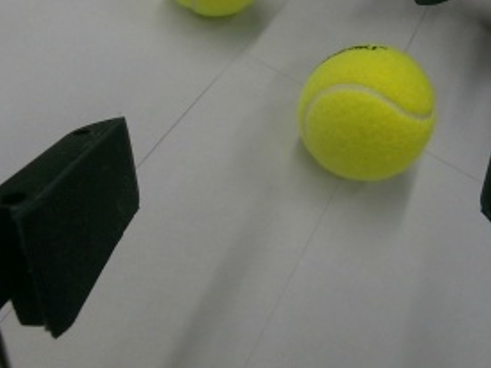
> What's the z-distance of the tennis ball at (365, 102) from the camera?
About 16.4 cm
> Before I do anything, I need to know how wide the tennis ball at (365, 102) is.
About 6.2 cm
